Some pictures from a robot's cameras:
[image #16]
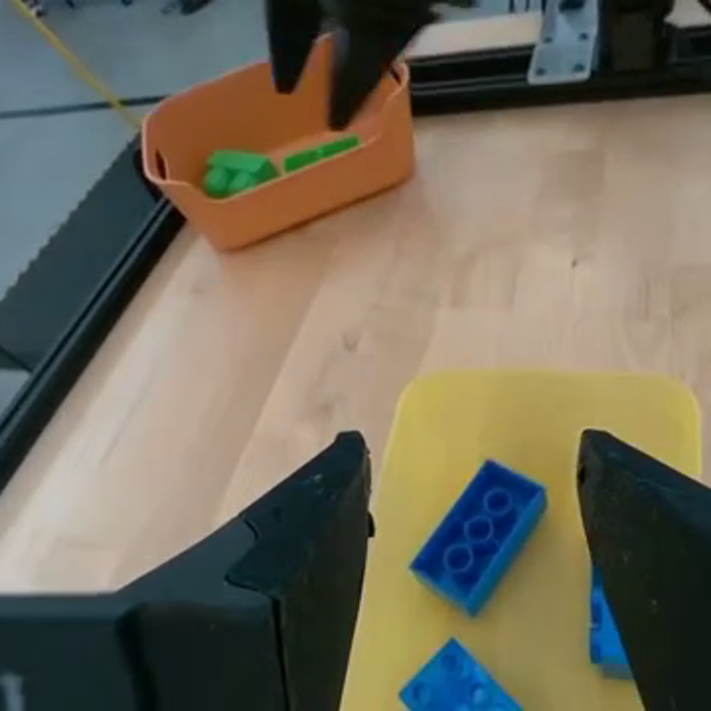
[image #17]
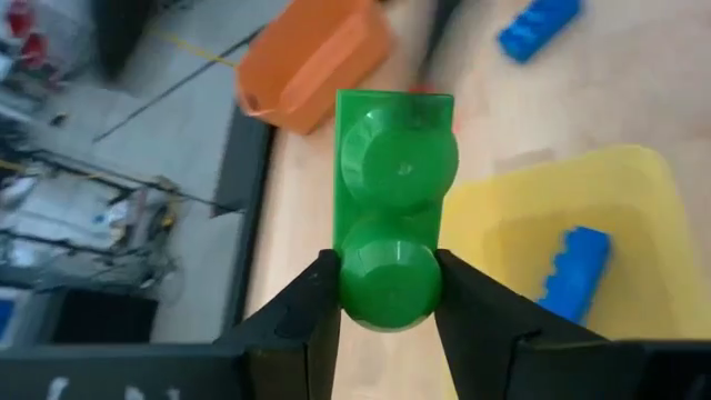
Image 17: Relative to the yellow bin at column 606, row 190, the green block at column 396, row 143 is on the left in the image.
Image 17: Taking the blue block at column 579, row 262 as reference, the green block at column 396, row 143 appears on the left side in the photo.
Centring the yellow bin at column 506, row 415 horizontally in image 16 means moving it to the left.
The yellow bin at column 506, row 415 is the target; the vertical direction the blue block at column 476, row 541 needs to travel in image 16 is up.
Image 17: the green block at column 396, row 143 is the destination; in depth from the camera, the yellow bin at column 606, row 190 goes closer
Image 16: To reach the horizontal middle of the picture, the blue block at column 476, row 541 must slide left.
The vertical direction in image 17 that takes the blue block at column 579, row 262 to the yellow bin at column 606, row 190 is up.
